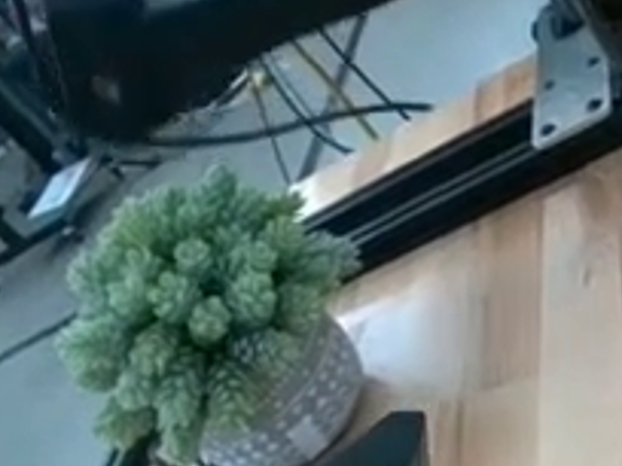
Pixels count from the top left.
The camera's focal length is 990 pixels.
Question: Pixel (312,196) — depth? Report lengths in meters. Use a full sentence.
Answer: The range from the camera to pixel (312,196) is 0.754 meters.

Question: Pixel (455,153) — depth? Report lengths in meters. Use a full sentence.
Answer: The range from the camera to pixel (455,153) is 0.613 meters.

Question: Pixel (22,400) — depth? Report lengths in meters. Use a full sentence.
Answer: The range from the camera to pixel (22,400) is 3.184 meters.

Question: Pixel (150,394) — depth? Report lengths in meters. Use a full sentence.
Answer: The range from the camera to pixel (150,394) is 0.455 meters.

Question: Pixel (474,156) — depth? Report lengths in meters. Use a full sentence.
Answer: The range from the camera to pixel (474,156) is 0.607 meters.

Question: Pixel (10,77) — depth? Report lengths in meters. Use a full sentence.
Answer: The range from the camera to pixel (10,77) is 3.999 meters.

